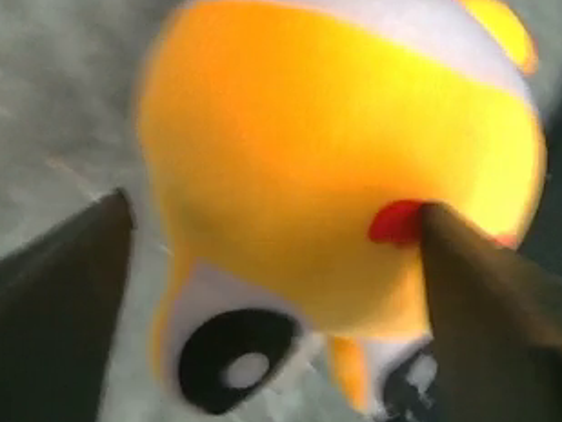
Q1. how far is it the spot at (495,271) to the spot at (22,221)
A. 235 mm B. 380 mm C. 614 mm
A1. A

Q2. For this image, determine the depth of the spot at (495,271).
A. 445 mm B. 166 mm C. 272 mm D. 101 mm
A2. D

Q3. Tell me the distance from the viewpoint to the spot at (373,251).
A. 327 mm B. 147 mm C. 219 mm
A3. B

Q4. What's the distance from my viewpoint to the spot at (455,364)?
A. 35 mm B. 64 mm C. 115 mm D. 209 mm
A4. C

Q5. Estimate the camera's range to the spot at (104,20).
A. 160 mm B. 308 mm
A5. B

